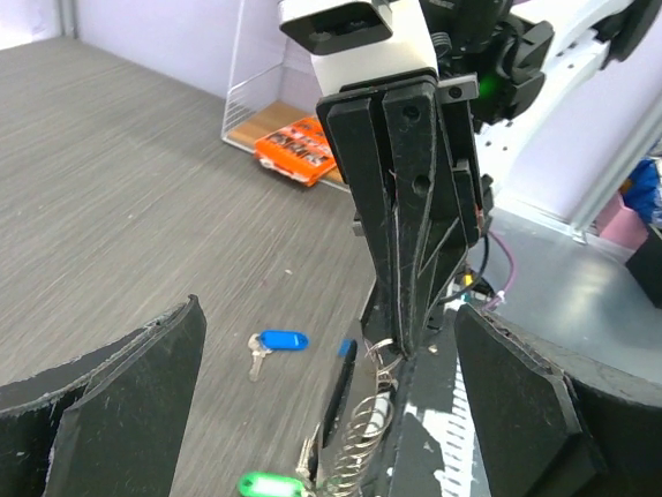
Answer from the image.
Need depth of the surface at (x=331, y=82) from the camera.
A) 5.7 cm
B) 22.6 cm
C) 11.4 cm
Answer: B
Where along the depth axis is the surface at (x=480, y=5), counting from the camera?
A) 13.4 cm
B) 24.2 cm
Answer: B
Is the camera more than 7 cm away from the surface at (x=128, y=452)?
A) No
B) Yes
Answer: B
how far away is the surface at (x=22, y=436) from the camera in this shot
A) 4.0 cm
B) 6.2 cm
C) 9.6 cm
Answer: B
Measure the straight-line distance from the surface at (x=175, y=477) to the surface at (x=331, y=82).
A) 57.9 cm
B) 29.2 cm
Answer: B
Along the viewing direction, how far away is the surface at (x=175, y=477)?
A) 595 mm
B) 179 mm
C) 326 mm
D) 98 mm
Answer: C
